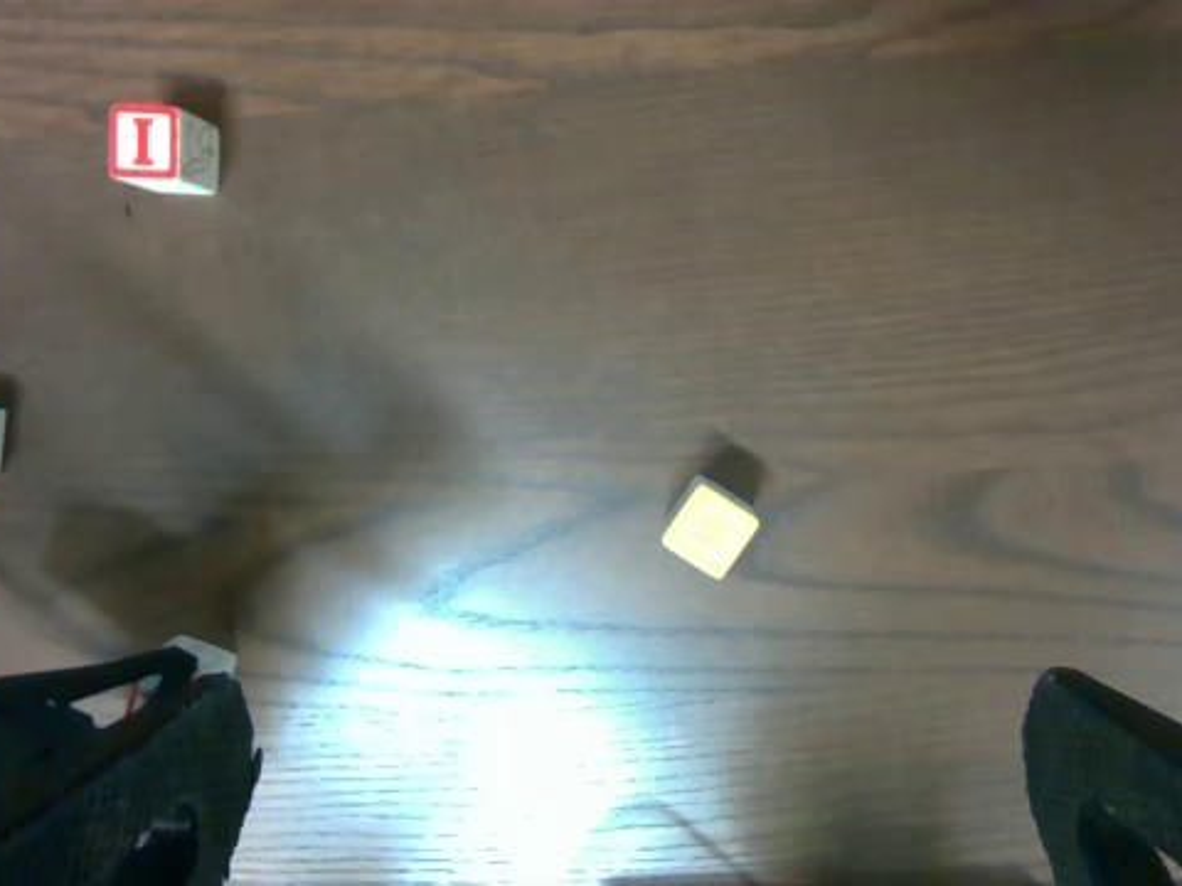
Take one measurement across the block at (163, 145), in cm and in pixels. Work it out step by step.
Actual size ≈ 3.4 cm
Edges: (163, 104), (163, 190)
Apparent size = 190 - 104 = 86 px
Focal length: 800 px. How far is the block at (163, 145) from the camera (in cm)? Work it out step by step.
Distance = focal length · actual size / apparent size = 800 · 3.4 / 86 = 31.6 cm
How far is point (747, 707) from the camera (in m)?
0.366
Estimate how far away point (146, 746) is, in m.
0.076
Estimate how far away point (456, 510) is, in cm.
36.5
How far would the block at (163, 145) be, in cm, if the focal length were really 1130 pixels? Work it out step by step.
Distance = focal length · actual size / apparent size = 1130 · 3.4 / 86 = 44.7 cm
